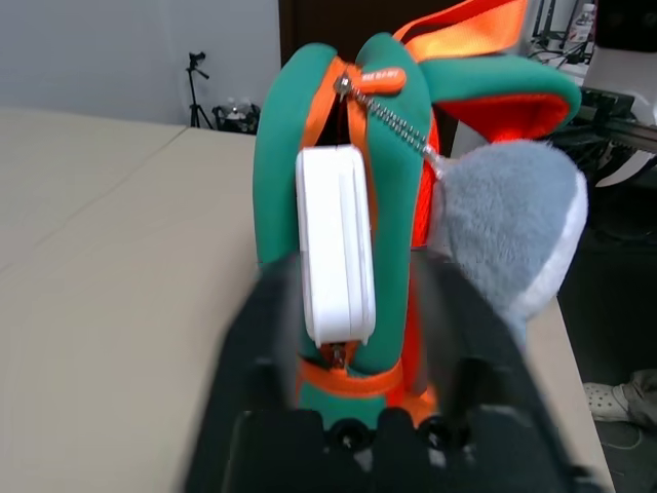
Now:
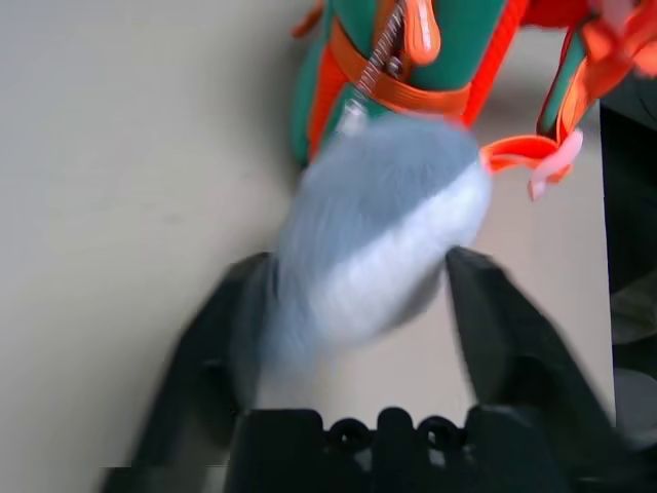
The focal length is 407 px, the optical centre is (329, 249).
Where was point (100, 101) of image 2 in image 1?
[93, 397]
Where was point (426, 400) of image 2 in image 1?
out of view
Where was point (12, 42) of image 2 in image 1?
[16, 364]
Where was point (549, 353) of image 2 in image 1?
on the gripper
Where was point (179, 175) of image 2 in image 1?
[171, 454]
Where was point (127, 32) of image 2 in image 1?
[110, 315]
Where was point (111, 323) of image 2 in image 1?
out of view
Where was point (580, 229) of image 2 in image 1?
[550, 374]
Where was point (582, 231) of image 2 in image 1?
[553, 376]
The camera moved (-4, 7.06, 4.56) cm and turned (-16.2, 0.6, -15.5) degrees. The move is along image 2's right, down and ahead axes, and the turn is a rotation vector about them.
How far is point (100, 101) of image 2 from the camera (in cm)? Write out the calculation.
Same point in image 1: (93, 397)
Lens distortion: small
Without the rotation = (93, 397) rotated by (16.2, -0.6, 15.5) degrees = (82, 212)
Disparity in y = 212 - 101 = 111 px
Pixels from centre = 212 - 249 = -37 px
Depth = (focal length · move down - pixels from centre · move ahead) / disparity = (407 · 7.06 - (-37) · 4.56) / 111 = (2873.42 - (-168.72)) / 111 = 3042.14 / 111 = 27.4 cm
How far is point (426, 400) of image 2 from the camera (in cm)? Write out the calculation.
Same point in image 1: out of view, so can't triangulate
Depth by eye ≈ 21.5 cm
